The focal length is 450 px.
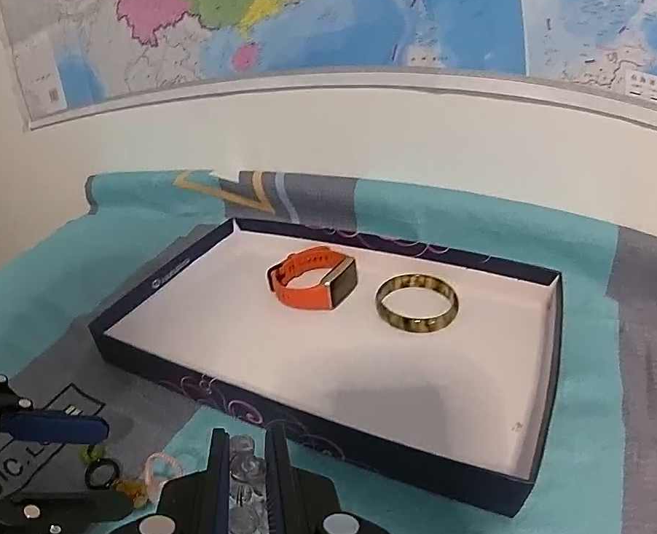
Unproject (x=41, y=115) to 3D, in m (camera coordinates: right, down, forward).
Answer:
(-0.478, -0.285, 0.627)

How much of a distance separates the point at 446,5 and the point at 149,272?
368 millimetres

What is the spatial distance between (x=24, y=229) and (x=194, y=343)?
0.819 m

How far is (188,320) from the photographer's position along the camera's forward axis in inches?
13.04

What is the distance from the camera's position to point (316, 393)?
0.850ft

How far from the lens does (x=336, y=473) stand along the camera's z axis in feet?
0.687

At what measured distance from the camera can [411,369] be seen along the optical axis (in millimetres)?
271

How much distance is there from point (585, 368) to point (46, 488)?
34.7 centimetres

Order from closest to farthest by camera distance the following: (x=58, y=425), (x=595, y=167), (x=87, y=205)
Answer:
(x=58, y=425) → (x=595, y=167) → (x=87, y=205)

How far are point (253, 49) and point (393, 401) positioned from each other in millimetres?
367

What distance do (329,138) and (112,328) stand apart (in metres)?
0.278

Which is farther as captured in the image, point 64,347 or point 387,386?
point 64,347

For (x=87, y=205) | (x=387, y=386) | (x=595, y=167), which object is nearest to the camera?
(x=387, y=386)

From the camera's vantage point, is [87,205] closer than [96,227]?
No

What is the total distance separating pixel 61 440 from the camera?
0.634ft

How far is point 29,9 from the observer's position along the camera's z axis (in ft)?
1.678

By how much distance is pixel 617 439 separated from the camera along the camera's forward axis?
207mm

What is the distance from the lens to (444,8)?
12.94 inches

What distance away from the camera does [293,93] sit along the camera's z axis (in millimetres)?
434

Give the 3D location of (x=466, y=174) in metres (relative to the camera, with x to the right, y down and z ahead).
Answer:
(0.129, -0.087, 0.396)

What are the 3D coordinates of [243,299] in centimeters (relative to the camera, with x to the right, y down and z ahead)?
(-6.7, 2.5, 35.0)

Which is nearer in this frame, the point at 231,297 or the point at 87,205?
the point at 231,297

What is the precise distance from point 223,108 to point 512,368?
399 millimetres
